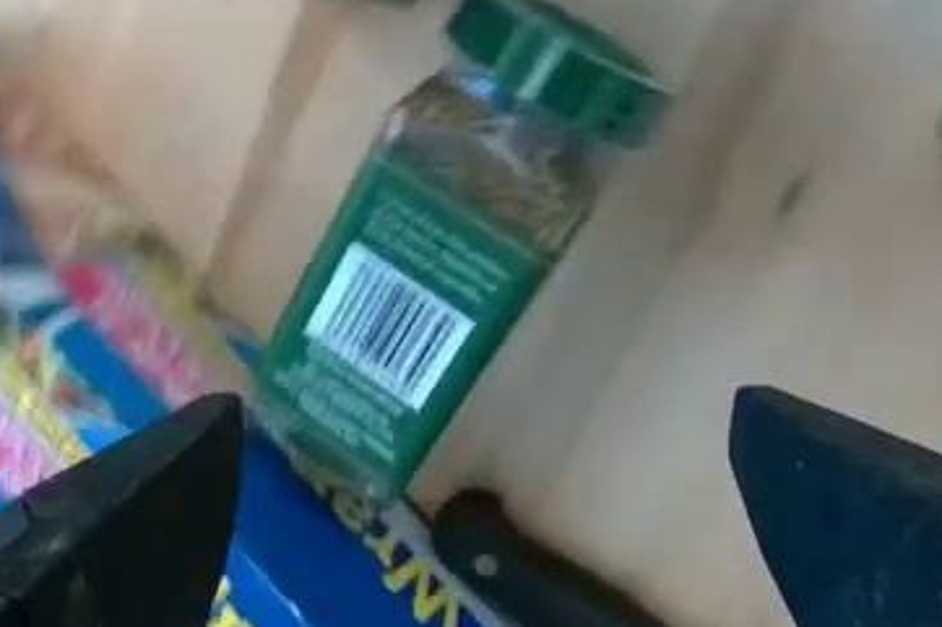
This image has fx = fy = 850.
Lining my fingers up with the green-lidded jar at (477, 186) takes a sideways move of 4 millimeters right.
The alignment correction needed for the green lid at (558, 63) in the end effector's frame is 16 millimeters right and 41 millimeters up.
Depth-wise, along the approach, the green-lidded jar at (477, 186) lies in front of the fingers by 52 millimeters.
